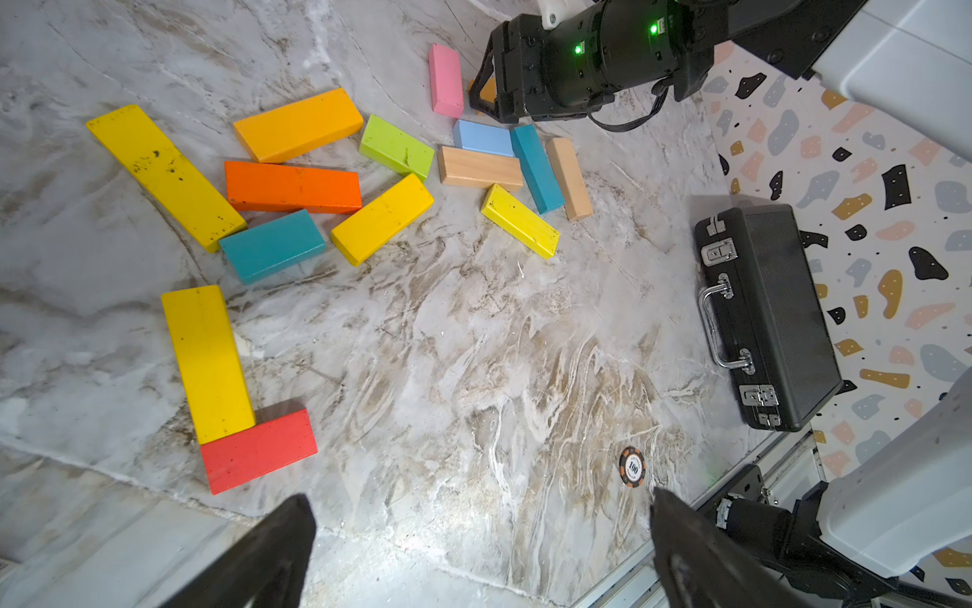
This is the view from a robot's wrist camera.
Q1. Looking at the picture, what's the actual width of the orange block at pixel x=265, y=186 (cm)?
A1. ~3.2 centimeters

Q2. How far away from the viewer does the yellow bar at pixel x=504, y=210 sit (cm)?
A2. ~34.4 centimeters

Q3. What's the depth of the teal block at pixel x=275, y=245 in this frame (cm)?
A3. ~24.4 centimeters

